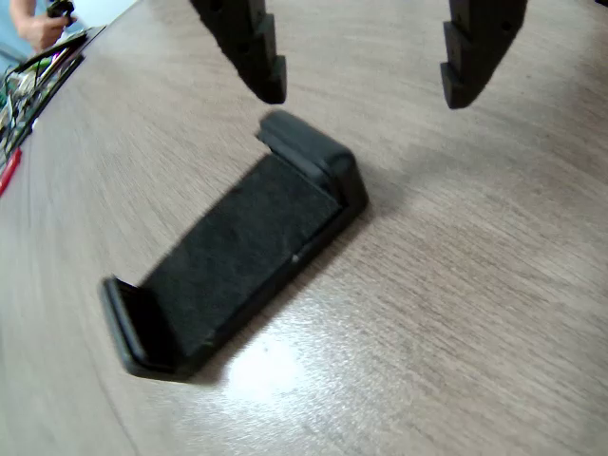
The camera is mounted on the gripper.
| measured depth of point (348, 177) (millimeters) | 146 |
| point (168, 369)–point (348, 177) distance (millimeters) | 95 |
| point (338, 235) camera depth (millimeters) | 162 |
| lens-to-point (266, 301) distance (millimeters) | 159 |
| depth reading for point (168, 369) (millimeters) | 148 |
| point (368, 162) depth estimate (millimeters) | 176 |
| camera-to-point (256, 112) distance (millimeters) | 237 |
